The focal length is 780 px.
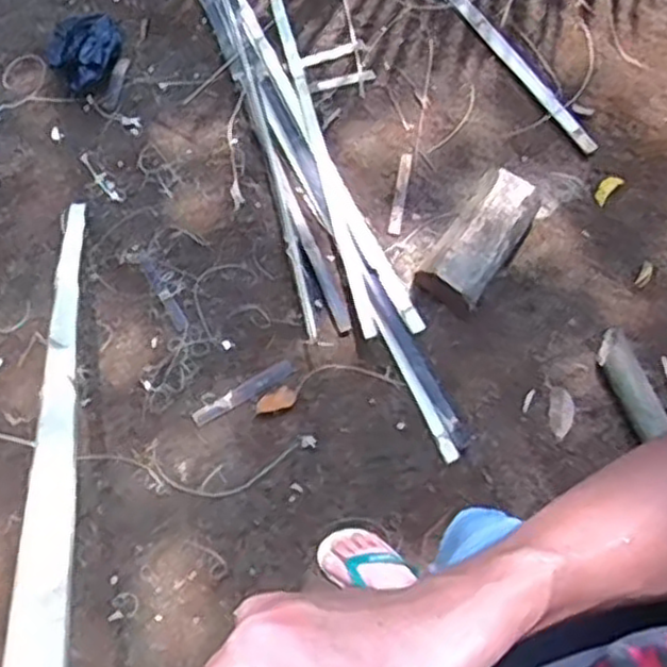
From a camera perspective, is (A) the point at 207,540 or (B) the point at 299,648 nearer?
(B) the point at 299,648

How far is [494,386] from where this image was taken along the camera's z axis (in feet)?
5.094

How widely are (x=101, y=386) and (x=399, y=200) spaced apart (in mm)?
740

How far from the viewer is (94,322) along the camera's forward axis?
1582 millimetres

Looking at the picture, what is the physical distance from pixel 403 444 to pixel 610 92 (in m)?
0.938

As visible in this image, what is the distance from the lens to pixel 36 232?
1654 mm

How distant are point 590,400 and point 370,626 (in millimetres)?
1273

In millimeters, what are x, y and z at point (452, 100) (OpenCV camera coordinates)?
(275, -539, 1776)

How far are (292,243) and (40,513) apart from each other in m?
1.169

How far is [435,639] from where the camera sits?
351 mm

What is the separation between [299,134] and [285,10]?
0.380 metres

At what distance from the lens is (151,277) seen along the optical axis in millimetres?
1623

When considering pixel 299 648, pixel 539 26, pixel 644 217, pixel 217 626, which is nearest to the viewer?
pixel 299 648

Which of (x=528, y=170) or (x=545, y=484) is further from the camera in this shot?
(x=528, y=170)

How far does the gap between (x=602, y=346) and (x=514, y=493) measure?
1.108 feet

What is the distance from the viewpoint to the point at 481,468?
1.510 m

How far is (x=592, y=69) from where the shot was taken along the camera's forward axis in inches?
69.61

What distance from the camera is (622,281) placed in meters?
1.625

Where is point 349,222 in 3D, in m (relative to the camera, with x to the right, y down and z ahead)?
(0.034, -0.237, 1.650)

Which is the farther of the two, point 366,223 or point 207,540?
point 366,223

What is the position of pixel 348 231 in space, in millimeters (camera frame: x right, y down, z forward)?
(31, -217, 1639)

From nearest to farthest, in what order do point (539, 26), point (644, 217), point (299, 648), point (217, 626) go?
point (299, 648)
point (217, 626)
point (644, 217)
point (539, 26)

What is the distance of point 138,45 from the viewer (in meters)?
1.799
